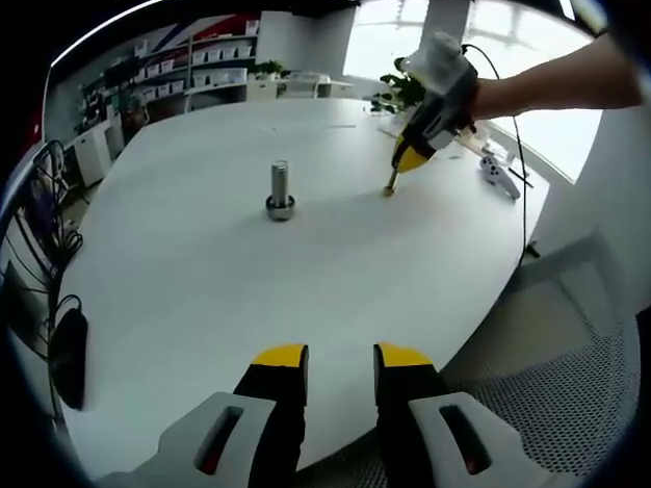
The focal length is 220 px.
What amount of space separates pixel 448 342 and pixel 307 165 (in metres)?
0.341

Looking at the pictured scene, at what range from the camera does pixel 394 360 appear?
87mm

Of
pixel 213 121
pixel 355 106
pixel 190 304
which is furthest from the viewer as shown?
pixel 355 106

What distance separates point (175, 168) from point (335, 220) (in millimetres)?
343

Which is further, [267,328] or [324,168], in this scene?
[324,168]

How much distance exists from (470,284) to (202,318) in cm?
28.7

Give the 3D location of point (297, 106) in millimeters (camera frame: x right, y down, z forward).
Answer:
(-123, -579, 797)

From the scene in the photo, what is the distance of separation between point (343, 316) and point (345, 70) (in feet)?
16.348

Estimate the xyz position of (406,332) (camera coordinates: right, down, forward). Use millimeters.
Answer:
(71, 78, 174)

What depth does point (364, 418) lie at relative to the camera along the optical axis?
4.75 inches

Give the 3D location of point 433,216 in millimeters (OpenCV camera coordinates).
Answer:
(164, -42, 308)

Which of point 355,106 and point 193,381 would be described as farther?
point 355,106

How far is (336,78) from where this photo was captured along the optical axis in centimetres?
369.1

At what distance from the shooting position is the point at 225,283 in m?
0.191

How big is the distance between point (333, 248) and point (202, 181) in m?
0.249

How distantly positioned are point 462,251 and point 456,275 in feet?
0.171

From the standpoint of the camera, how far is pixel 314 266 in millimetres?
217

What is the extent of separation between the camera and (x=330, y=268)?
21.7cm

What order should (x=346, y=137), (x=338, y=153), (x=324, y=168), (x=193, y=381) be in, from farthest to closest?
1. (x=346, y=137)
2. (x=338, y=153)
3. (x=324, y=168)
4. (x=193, y=381)

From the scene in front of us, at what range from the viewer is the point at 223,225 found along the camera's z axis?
245mm

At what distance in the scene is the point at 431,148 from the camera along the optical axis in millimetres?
241

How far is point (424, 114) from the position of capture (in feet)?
0.804

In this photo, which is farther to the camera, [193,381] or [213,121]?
[213,121]
